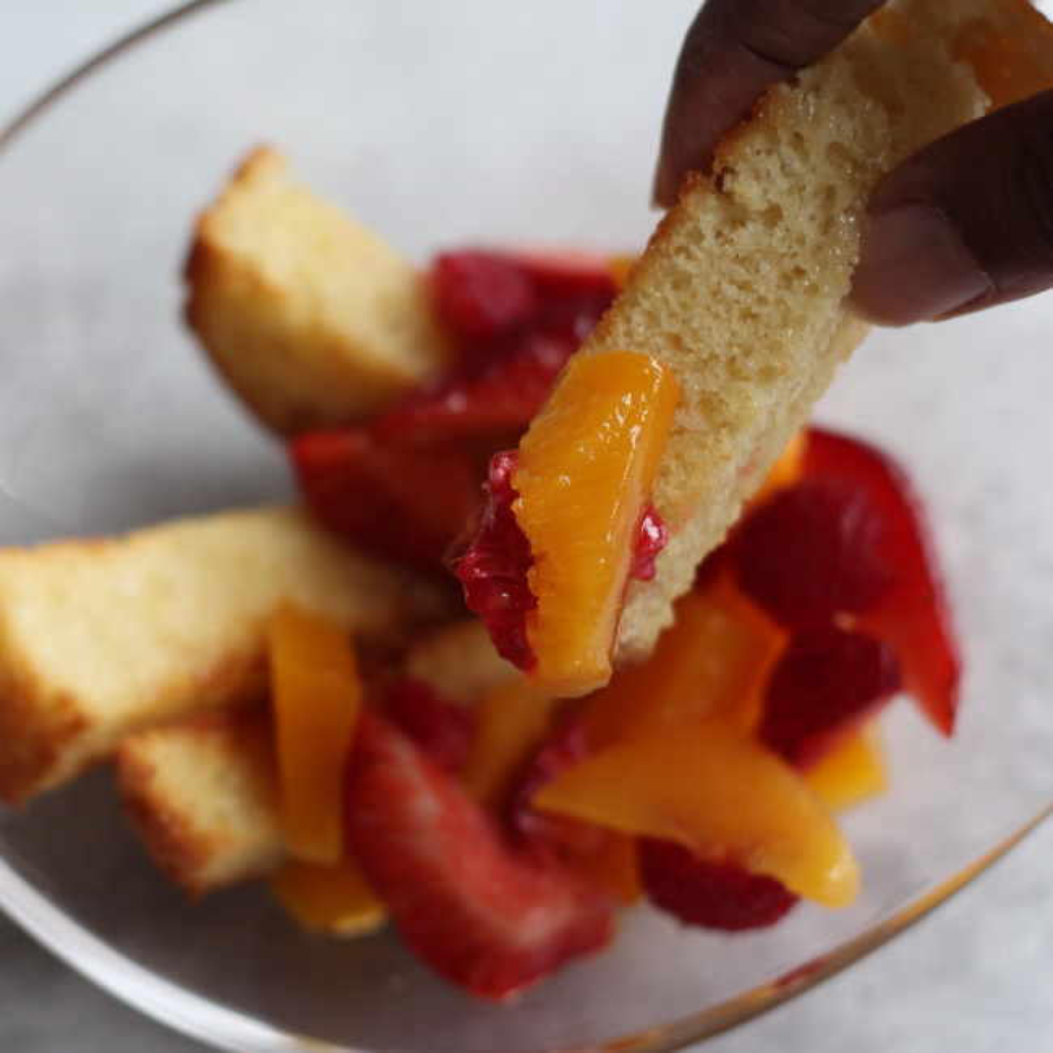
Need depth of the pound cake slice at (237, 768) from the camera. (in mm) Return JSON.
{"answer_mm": 252}
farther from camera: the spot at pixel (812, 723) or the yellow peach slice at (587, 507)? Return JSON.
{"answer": "spot at pixel (812, 723)"}
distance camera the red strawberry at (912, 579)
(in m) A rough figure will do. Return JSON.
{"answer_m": 0.25}
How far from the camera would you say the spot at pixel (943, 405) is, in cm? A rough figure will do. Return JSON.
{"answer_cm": 28}
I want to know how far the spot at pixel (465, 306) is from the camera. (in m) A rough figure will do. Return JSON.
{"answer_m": 0.28}
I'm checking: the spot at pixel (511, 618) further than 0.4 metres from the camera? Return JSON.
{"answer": false}
